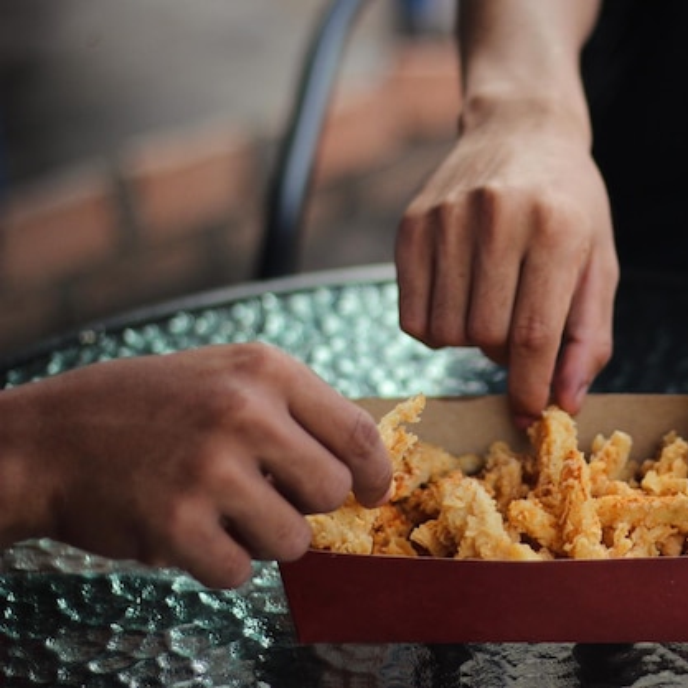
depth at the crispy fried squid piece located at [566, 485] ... 0.68 m
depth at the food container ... 0.63 m
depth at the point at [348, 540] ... 0.65 m
